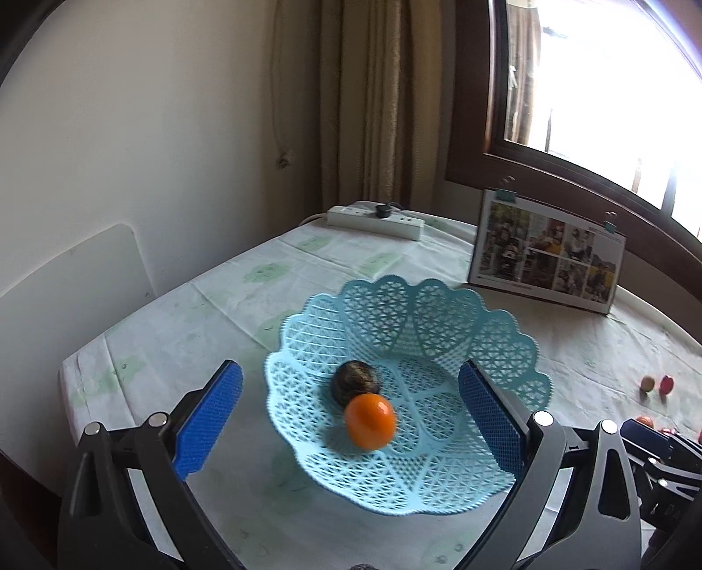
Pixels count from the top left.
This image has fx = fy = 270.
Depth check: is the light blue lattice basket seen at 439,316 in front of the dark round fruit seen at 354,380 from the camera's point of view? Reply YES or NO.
NO

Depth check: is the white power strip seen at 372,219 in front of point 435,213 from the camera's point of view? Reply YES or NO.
YES

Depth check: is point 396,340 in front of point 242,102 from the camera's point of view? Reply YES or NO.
YES

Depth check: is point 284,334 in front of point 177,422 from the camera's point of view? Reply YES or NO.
NO

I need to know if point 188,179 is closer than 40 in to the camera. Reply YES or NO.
YES

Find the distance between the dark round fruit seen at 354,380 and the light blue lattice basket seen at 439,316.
4.5 in

